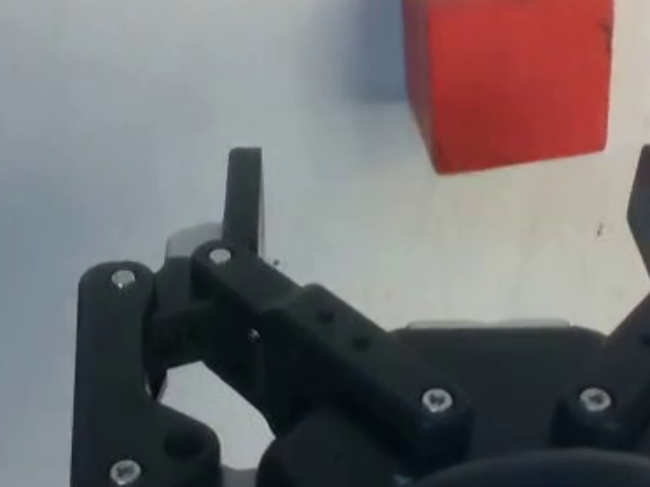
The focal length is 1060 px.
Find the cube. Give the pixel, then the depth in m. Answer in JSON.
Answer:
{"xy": [505, 44], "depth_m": 0.276}

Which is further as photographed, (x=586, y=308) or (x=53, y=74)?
(x=586, y=308)

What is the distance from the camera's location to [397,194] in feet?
1.163

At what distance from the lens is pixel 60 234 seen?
0.351 meters

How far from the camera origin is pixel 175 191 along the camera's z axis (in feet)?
1.134

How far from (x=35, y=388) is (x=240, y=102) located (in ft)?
0.445

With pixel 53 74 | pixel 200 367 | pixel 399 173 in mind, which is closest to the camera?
pixel 53 74

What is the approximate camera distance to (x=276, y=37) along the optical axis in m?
0.321

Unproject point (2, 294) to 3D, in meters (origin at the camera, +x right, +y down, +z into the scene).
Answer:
(-0.109, 0.017, 0.361)

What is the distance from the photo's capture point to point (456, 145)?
0.291 m

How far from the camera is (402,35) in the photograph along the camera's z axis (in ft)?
1.064

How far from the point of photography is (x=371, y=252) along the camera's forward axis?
36.6cm

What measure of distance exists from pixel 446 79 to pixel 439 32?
0.043ft

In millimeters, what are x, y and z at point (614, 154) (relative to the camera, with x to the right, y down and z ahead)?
(95, -29, 354)

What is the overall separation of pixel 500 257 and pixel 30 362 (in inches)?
6.72

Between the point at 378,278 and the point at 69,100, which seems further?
the point at 378,278

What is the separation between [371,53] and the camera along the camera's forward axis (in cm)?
32.7

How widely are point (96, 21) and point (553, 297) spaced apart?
184mm
